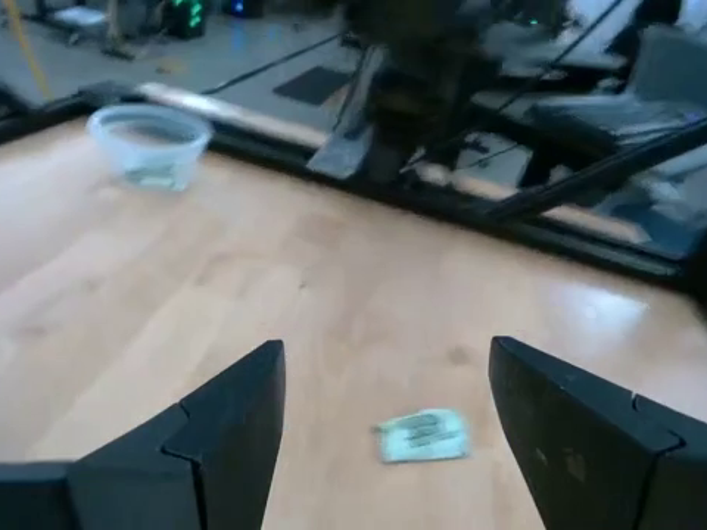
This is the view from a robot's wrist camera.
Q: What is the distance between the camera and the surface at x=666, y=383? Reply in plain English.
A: Around 387 mm.
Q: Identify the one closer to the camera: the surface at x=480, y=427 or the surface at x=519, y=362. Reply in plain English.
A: Should be the surface at x=519, y=362.
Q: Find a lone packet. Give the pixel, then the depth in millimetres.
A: x=423, y=436, 282 mm
